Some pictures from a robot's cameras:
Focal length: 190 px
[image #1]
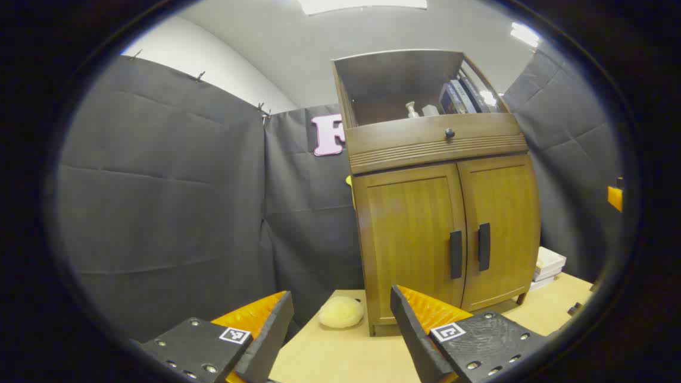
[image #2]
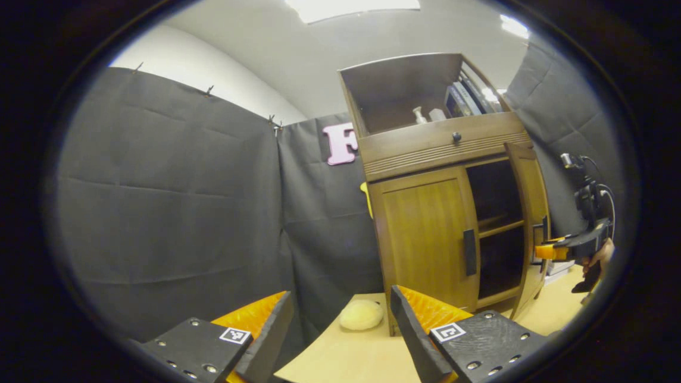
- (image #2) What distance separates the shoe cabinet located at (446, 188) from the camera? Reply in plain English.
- 28.5cm.
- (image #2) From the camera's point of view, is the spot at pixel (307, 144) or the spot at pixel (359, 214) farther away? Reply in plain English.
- The spot at pixel (307, 144) is further away.
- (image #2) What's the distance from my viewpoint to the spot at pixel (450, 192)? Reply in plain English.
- It's 28.2cm away.
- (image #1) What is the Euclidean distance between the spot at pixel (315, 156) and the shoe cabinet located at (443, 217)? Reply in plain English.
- The distance is about 88.5cm.
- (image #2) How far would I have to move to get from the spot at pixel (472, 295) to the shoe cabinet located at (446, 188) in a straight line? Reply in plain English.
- It's about 25.7cm.
